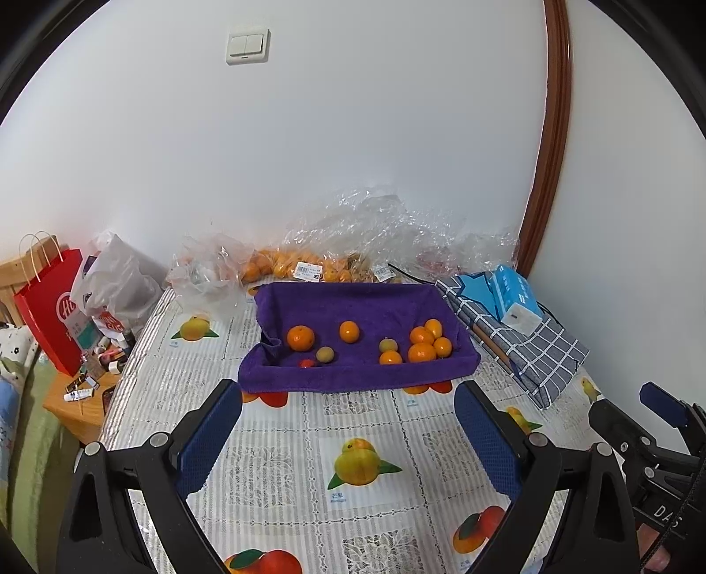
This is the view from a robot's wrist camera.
Of the two, the purple towel-lined tray at [353, 380] and the point at [348, 198], the one nearest the camera is the purple towel-lined tray at [353, 380].
Between the point at [447, 213] and the point at [220, 432], the nearer to the camera turns out to be the point at [220, 432].
The point at [411, 182] sits 587 mm from the camera.
Seen from the camera, the point at [433, 464] lies at a depth of 279 mm.
The real-world distance between the point at [411, 182] and the purple towel-lined tray at [353, 380] is approximately 480 mm.
Looking through the camera, the point at [133, 322] is about 495 mm away.
Seen from the camera, the point at [310, 249] lies at a depth of 588 mm.
